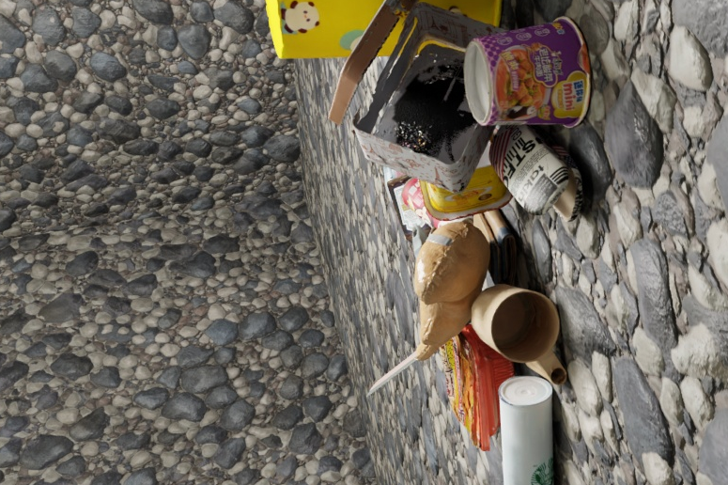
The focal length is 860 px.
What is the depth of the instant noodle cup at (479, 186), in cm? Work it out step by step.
Endpoints: (427, 211), (498, 176)
Actual span ≈ 9.5 cm
Span in the image = √((498 - 427)² + (211 - 176)²) = 79 px
Depth = focal length × actual span / span in the image = 860 × 9.5 / 79 = 103.4 cm
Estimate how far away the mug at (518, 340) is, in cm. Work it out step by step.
Endpoints: (470, 321), (566, 372)
Actual span ≈ 13.1 cm
Span in the image = √((566 - 470)² + (372 - 321)²) = 109 px
Depth = focal length × actual span / span in the image = 860 × 13.1 / 109 = 103.4 cm
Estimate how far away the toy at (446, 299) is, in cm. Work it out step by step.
Endpoints: (446, 223), (429, 358)
Actual span ≈ 17.5 cm
Span in the image = √((446 - 429)² + (358 - 223)²) = 136 px
Depth = focal length × actual span / span in the image = 860 × 17.5 / 136 = 110.7 cm
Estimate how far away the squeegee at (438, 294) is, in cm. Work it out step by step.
Endpoints: (469, 220), (368, 395)
Actual span ≈ 30.0 cm
Span in the image = √((469 - 368)² + (395 - 220)²) = 202 px
Depth = focal length × actual span / span in the image = 860 × 30.0 / 202 = 127.7 cm
